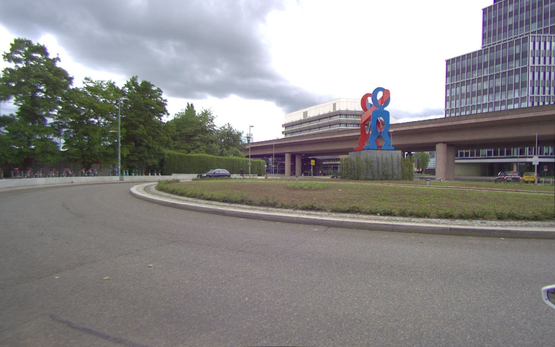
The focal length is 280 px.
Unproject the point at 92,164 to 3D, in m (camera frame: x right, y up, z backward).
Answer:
(-28.49, 1.60, -43.46)

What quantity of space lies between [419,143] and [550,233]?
68.7 metres

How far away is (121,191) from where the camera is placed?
15.9m

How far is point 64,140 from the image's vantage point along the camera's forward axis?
3649cm

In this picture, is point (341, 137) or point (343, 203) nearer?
point (343, 203)

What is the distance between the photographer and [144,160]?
48.2m

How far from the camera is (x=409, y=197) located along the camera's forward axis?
35.4 ft

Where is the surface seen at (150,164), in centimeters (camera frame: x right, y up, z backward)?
(-2295, 180, -5061)

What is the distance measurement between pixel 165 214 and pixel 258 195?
13.3 feet

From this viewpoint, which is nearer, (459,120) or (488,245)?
(488,245)

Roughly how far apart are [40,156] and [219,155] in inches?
1176

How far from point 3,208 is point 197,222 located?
8318 mm

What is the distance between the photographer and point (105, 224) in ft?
24.8

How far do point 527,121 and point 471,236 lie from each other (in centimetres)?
5807

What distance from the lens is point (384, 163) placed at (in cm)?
2270

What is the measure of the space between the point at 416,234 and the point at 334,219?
6.40 feet

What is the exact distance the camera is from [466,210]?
8.15 meters

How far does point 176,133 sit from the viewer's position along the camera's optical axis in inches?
2392

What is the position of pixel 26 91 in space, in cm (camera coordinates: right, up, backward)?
(-2761, 884, -3106)

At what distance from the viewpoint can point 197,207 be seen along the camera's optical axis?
953 centimetres

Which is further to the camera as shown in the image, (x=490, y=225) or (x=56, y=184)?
(x=56, y=184)

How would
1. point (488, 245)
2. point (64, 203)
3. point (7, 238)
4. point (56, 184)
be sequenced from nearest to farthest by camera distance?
1. point (488, 245)
2. point (7, 238)
3. point (64, 203)
4. point (56, 184)

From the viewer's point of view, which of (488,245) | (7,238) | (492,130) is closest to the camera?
(488,245)
